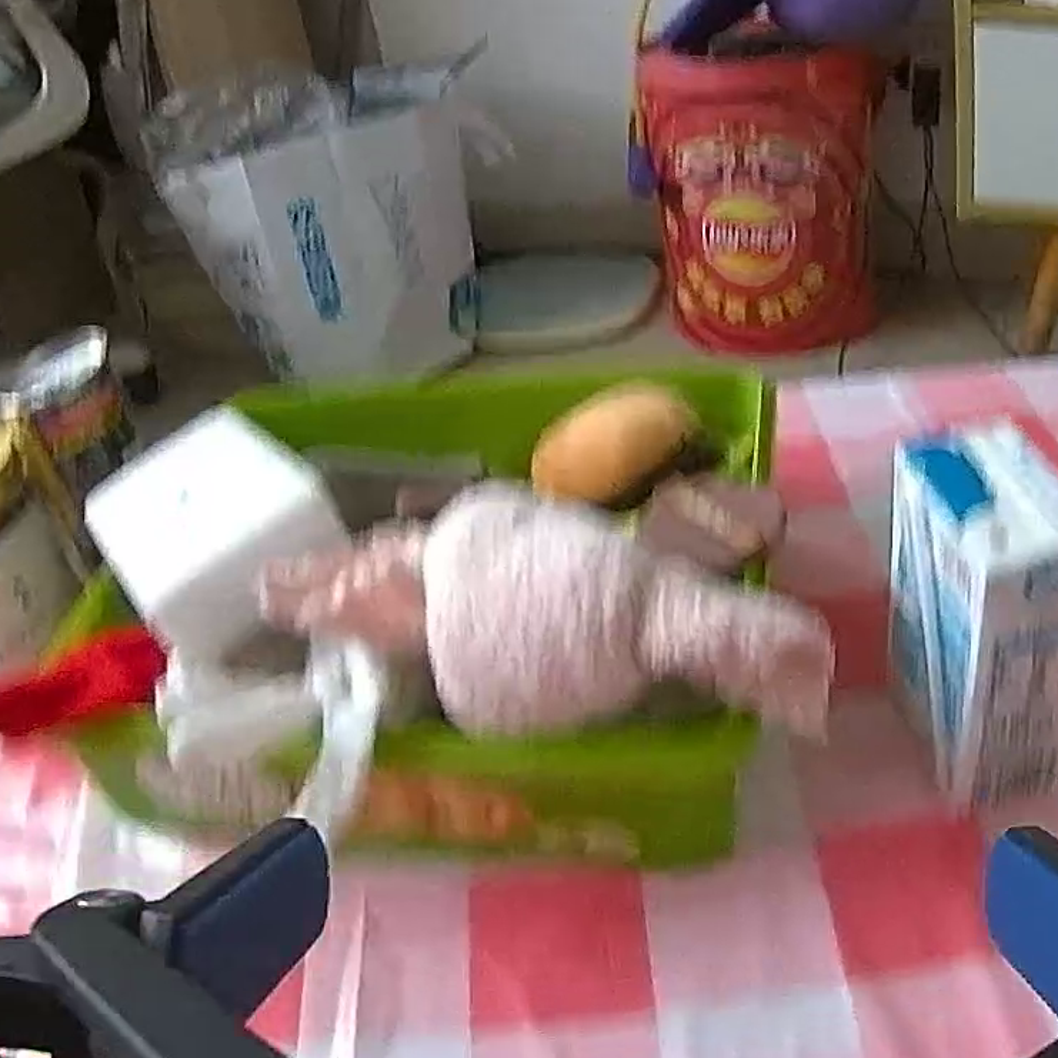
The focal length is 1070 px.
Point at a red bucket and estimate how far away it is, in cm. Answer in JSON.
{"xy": [760, 142], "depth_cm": 102.3}
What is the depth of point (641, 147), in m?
1.15
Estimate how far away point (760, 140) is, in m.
1.02
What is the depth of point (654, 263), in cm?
137.4
